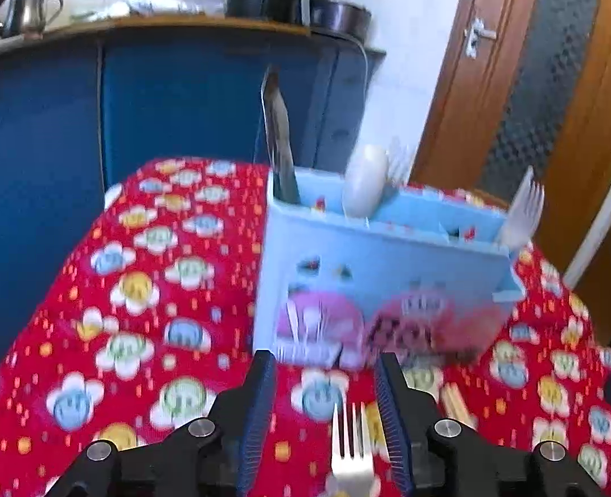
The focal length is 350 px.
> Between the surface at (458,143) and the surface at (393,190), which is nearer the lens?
the surface at (393,190)
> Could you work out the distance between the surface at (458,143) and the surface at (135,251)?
138.8 centimetres
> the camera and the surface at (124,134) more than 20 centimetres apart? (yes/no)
yes
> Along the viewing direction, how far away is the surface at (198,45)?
60.5 centimetres
